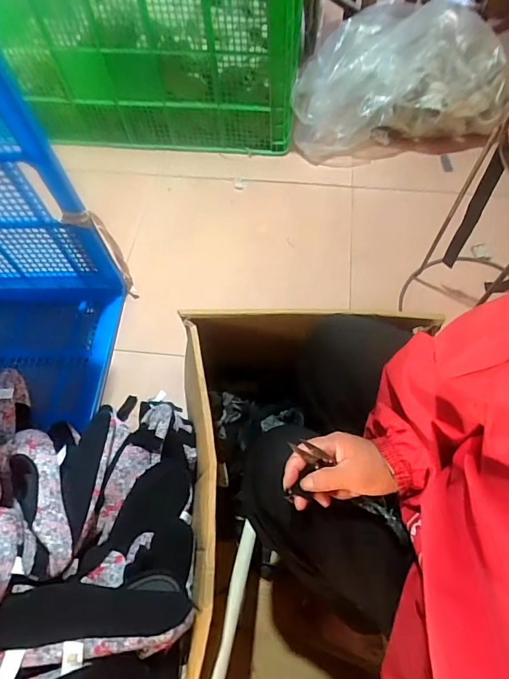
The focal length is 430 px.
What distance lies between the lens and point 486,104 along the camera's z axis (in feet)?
3.98

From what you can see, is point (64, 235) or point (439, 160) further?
point (439, 160)

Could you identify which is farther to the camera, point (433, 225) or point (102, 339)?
point (433, 225)

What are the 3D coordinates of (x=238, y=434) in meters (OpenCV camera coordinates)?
(-0.031, 0.183, 0.833)

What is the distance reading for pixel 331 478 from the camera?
0.46 meters

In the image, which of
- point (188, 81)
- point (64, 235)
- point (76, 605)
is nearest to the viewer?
point (76, 605)

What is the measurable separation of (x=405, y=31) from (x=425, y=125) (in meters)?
0.25

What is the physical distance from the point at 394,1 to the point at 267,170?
0.60 metres

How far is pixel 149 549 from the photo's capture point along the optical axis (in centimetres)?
64.0

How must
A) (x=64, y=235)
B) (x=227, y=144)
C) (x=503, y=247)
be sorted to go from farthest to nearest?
(x=227, y=144)
(x=503, y=247)
(x=64, y=235)

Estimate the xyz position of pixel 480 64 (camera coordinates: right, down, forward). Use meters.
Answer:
(0.644, -0.783, 1.183)

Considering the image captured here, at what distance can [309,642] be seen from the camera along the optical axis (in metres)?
0.73

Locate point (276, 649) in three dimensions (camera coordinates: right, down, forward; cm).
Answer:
(3.7, 52.9, 74.3)

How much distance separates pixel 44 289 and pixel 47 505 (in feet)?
2.07

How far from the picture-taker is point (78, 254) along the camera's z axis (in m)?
1.01

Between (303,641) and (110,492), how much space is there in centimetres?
41.9

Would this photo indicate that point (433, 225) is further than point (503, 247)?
Yes

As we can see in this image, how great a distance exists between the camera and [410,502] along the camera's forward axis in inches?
18.10

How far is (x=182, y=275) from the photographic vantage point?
5.039 feet

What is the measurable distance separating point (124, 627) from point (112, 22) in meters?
1.40

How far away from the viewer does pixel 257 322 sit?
721 mm

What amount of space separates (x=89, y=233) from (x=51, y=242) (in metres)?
0.10

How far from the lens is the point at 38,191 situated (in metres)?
0.84
